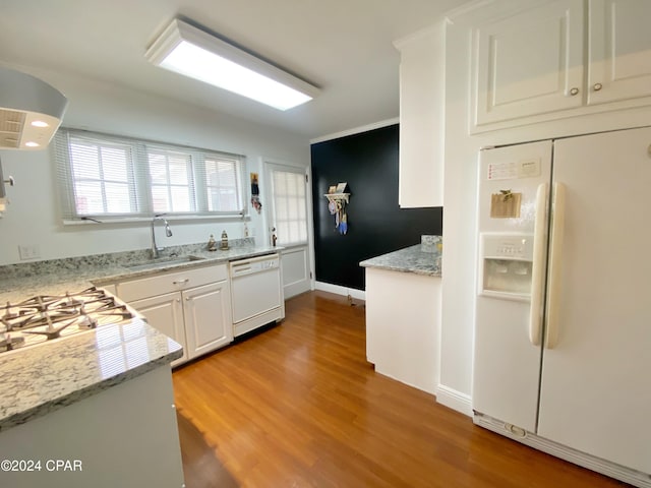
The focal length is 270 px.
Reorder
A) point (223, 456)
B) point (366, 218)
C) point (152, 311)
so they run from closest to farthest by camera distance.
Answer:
point (223, 456), point (152, 311), point (366, 218)

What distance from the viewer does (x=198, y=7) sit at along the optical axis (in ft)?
4.97

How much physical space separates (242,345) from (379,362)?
1387 millimetres

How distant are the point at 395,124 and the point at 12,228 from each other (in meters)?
3.74

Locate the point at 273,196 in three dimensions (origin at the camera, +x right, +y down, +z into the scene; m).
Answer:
(-0.75, -0.68, 3.88)

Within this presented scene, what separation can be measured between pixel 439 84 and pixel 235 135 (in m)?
2.45

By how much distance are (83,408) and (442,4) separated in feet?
7.79

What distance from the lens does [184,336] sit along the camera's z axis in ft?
7.62

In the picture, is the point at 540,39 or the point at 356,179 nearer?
the point at 540,39

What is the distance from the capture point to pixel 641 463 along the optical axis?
125 centimetres

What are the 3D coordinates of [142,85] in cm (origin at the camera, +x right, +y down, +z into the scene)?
(-164, -142, 242)

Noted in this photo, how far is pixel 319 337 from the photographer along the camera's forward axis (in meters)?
2.85

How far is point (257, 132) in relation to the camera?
3.57 metres

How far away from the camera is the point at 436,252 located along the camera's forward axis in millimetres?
2641

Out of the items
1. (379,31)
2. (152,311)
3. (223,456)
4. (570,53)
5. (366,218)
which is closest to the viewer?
(570,53)

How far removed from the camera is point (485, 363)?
1575 millimetres

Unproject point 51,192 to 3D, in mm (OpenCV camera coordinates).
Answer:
(-2164, -406, 2129)

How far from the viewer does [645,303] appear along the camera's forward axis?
1185 mm

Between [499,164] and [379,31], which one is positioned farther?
[379,31]

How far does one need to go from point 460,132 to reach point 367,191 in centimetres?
215

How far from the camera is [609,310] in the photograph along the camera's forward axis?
1248 mm

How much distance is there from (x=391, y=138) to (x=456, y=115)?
1.93 meters

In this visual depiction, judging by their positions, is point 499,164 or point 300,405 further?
point 300,405
